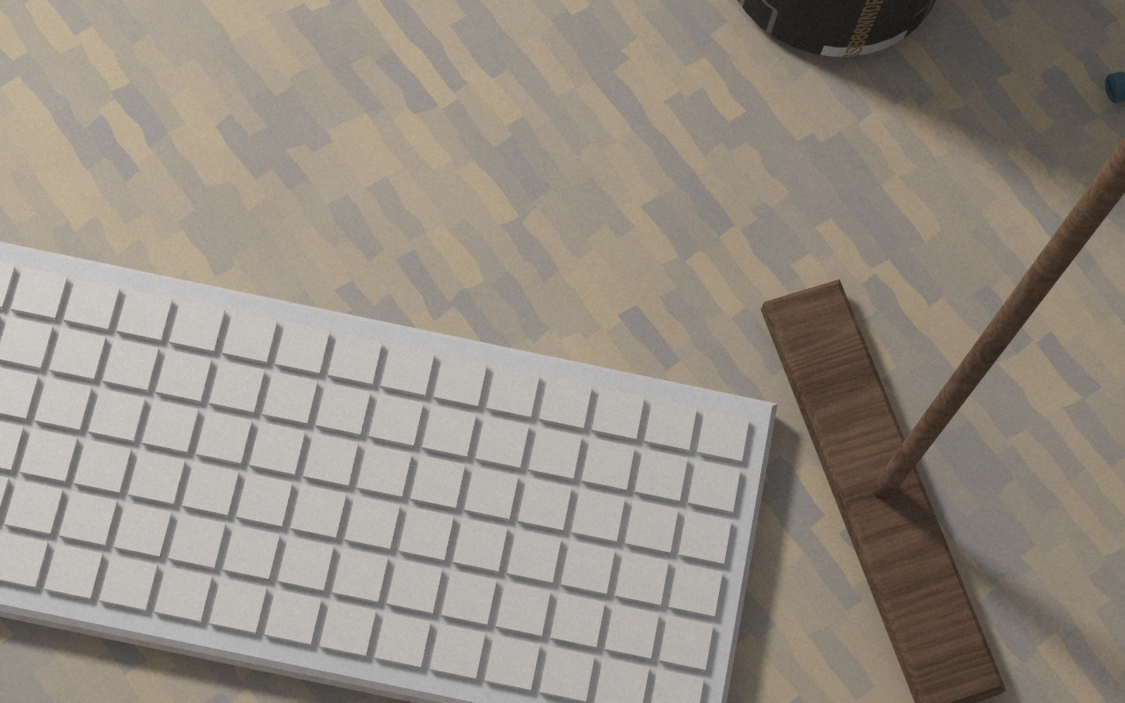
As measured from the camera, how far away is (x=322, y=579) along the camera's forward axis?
77.7cm

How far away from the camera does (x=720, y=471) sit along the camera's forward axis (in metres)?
0.80

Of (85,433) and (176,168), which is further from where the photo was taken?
(176,168)

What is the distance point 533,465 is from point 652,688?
0.09 metres

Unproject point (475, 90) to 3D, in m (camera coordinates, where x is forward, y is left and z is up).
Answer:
(0.861, 0.033, 0.099)

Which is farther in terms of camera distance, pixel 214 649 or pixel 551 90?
pixel 551 90

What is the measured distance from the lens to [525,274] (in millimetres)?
838

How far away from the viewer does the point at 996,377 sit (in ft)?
2.75

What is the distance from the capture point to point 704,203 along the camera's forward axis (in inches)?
33.57

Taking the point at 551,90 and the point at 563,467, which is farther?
the point at 551,90

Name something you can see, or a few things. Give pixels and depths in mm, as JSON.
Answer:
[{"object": "keyboard", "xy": [364, 496], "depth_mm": 791}]

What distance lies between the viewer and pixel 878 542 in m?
0.80

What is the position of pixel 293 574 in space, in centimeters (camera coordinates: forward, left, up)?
(77.7, 9.2, -7.6)

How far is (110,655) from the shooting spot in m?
0.78

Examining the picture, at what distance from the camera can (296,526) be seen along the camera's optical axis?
0.78 meters

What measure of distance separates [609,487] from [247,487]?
0.13 metres

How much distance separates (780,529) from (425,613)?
13.2 centimetres

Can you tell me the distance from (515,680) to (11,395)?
0.20 m
